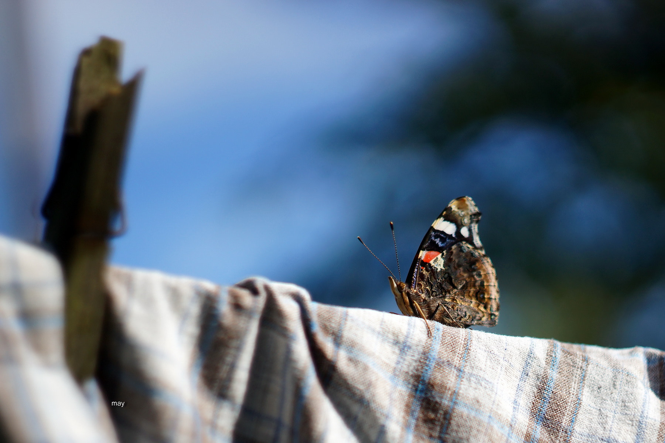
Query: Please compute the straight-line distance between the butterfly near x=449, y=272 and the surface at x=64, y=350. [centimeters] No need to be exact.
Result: around 9 centimeters
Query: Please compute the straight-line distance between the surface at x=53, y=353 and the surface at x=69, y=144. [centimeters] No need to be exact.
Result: around 2 centimeters
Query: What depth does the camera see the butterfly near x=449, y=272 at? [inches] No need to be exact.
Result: around 5 inches
